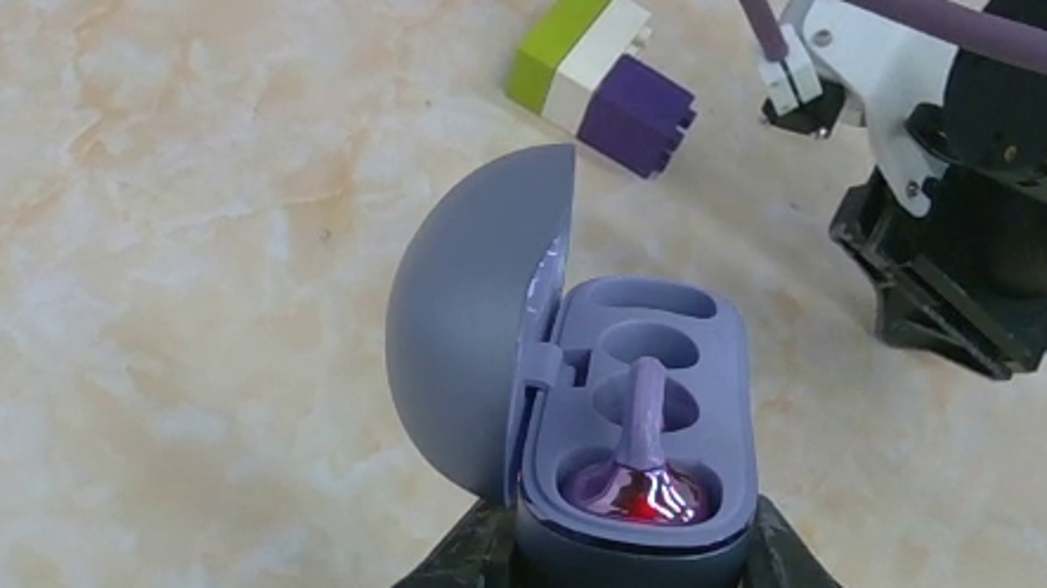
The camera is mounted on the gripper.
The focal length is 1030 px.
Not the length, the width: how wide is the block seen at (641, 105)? 44 millimeters.
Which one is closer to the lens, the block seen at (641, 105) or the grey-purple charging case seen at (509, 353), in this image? The grey-purple charging case.
